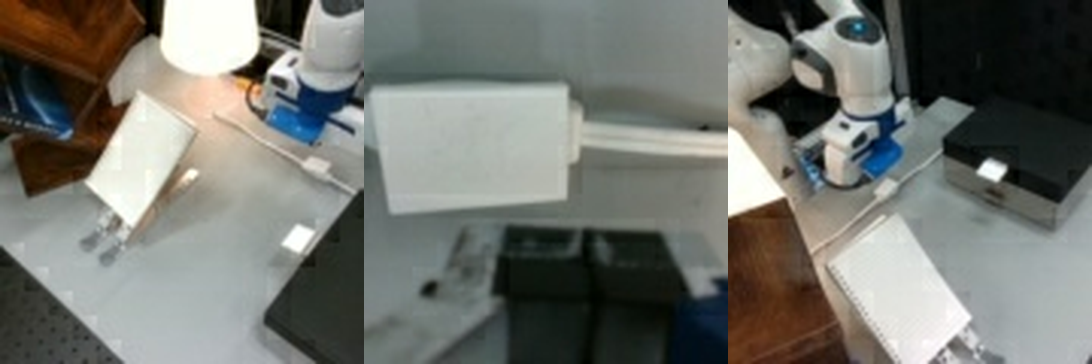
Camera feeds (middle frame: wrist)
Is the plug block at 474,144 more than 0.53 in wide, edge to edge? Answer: Yes
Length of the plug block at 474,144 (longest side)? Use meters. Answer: 0.049 m
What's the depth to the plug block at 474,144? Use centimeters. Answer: 10.8 cm
